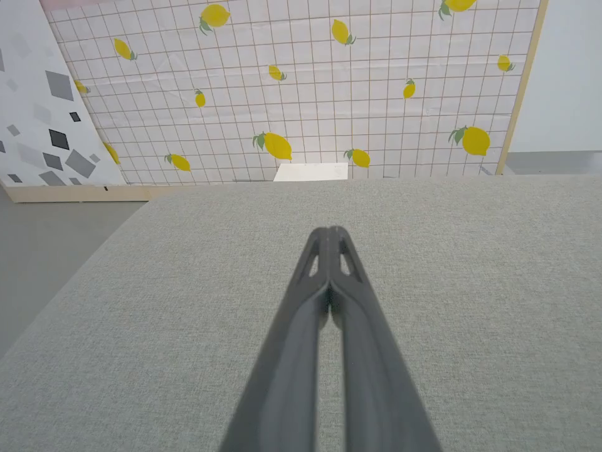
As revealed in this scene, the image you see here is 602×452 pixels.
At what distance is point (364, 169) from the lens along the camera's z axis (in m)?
0.957

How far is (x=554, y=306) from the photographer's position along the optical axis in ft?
0.772

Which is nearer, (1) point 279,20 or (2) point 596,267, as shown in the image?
(2) point 596,267

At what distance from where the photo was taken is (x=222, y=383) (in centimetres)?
23.2

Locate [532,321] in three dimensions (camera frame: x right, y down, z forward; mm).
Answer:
(181, 75, 229)

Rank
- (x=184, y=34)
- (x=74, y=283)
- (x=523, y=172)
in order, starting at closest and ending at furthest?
(x=74, y=283) < (x=184, y=34) < (x=523, y=172)

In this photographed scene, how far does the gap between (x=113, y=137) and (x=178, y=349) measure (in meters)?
0.994

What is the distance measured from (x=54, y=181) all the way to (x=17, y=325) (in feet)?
2.004

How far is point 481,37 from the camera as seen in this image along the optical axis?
692mm

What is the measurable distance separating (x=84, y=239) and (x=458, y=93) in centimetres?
124.7

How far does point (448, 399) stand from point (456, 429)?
0.057 feet

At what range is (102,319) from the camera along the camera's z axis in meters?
0.299

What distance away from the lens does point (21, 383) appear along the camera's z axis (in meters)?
0.261

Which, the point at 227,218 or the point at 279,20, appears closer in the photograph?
the point at 227,218

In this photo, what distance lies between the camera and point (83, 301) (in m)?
0.327

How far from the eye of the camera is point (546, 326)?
0.736 feet

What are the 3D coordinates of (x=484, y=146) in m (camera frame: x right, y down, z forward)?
(0.539, -0.234, 0.856)

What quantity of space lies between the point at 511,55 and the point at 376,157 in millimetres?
423

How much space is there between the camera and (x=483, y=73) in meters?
0.740

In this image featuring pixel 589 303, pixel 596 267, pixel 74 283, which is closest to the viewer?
pixel 589 303

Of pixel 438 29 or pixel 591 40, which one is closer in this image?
pixel 438 29

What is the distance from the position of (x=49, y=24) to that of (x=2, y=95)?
0.342 metres

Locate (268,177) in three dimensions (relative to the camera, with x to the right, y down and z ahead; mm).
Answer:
(-110, -164, 1030)
